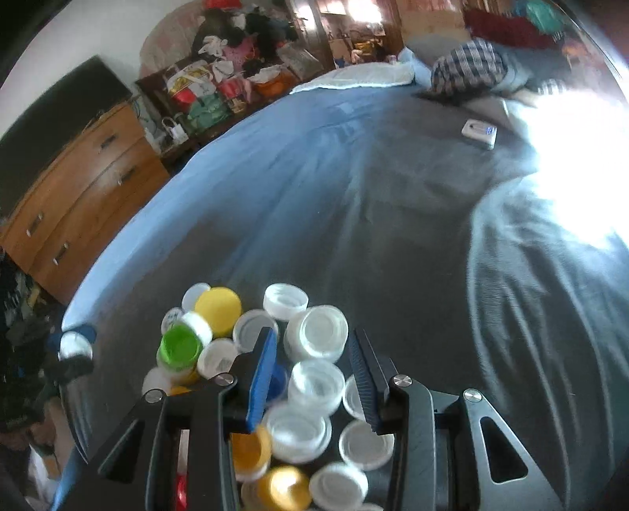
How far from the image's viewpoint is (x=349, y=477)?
8.7 cm

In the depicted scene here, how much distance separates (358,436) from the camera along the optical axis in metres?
0.107

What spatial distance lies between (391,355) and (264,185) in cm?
25.9

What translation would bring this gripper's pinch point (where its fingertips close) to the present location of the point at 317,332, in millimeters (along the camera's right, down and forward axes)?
(4, 1, 14)

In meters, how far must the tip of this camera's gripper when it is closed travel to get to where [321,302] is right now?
0.054

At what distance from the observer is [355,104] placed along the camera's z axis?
0.446 m

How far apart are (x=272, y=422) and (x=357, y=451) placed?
0.160ft

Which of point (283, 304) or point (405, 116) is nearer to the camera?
point (283, 304)

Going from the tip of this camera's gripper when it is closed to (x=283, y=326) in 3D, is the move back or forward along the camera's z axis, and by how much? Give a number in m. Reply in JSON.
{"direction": "forward", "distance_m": 0.033}

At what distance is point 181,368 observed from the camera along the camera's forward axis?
0.139 m

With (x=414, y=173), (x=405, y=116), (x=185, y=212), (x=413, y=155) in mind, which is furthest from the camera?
(x=405, y=116)

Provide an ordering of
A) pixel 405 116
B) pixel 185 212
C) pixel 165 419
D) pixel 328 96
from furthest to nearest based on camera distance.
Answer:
pixel 328 96, pixel 405 116, pixel 185 212, pixel 165 419

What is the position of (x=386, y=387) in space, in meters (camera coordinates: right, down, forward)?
(0.027, 0.040, 0.074)

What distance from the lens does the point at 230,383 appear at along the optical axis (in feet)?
0.246

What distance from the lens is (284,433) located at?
0.106 metres

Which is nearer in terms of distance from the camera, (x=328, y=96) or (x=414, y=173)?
(x=414, y=173)

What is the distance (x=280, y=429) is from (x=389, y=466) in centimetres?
6.7

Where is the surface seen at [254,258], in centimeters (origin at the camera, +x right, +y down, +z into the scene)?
(-5.2, -1.2, 22.5)

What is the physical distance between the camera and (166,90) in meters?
0.894

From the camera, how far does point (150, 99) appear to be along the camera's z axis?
35.69 inches

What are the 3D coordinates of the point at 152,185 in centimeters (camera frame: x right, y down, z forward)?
(-71.5, -39.2, 89.3)

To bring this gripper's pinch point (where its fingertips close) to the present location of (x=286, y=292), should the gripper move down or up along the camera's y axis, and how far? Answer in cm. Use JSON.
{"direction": "up", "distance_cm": 2.1}

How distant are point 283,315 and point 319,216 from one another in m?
0.119

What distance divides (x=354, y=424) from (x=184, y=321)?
131mm

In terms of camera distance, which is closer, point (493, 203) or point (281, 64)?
point (493, 203)

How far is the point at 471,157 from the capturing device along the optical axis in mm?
256

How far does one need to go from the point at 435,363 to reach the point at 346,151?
29.8 cm
